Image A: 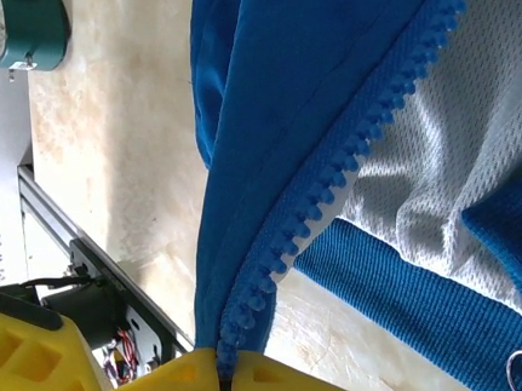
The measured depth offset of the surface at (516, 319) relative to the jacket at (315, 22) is 6.8 centimeters.
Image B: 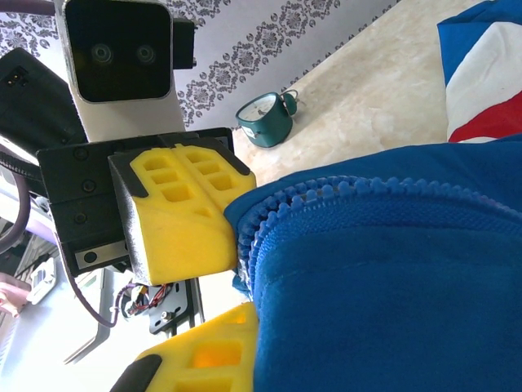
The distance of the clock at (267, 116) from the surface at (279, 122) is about 2.7 centimeters.
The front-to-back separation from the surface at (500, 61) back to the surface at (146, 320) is 9.9 centimeters.
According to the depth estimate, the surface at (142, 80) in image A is 34.7 centimeters from the camera.
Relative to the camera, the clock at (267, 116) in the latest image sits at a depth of 49.3 centimeters.
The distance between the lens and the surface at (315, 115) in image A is 9.3 centimeters.
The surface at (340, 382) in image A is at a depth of 25.0 centimeters.
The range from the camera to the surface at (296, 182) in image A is 8.8 centimeters.
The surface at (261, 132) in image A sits 9.9 centimeters from the camera.
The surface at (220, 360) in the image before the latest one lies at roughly 8.2 centimeters from the camera.
